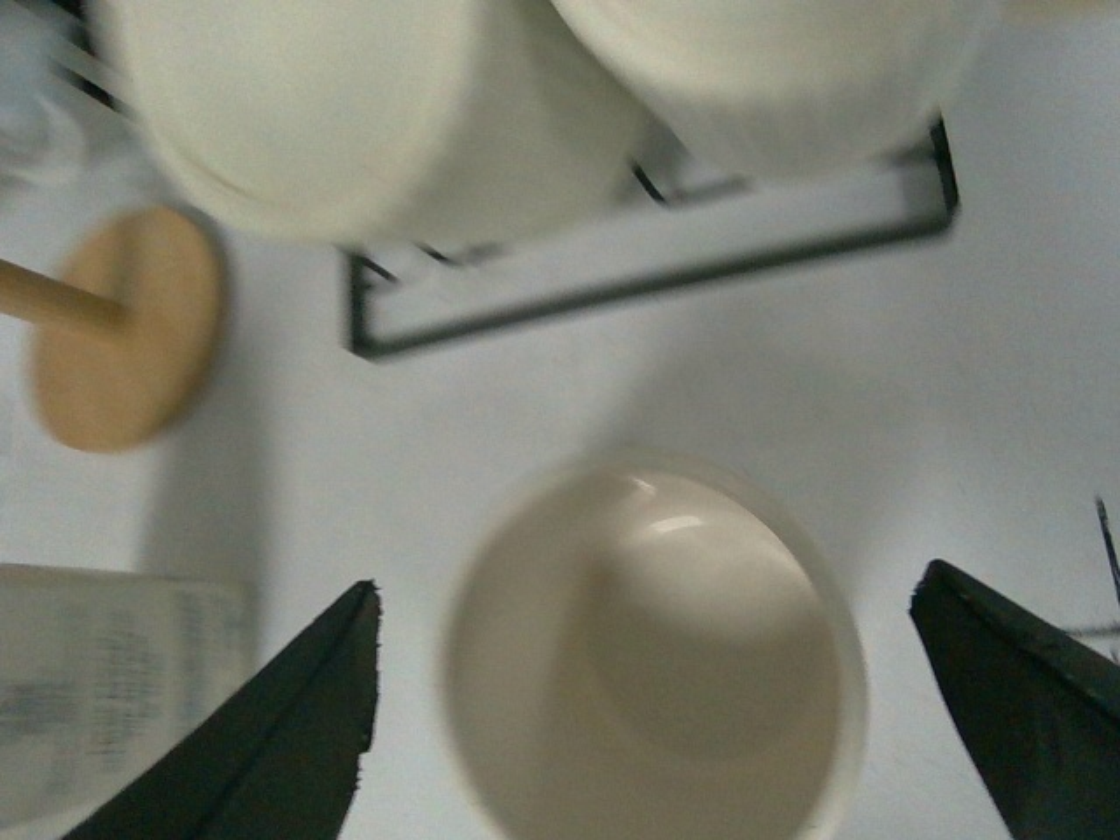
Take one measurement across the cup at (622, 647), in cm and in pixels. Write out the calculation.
Actual span ≈ 8.4 cm
Opposite edges: (447, 647), (860, 647)
Span in pixels = 860 − 447 = 413 px
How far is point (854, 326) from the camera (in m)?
0.22
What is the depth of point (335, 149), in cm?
10.7
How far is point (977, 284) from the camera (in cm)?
20.6
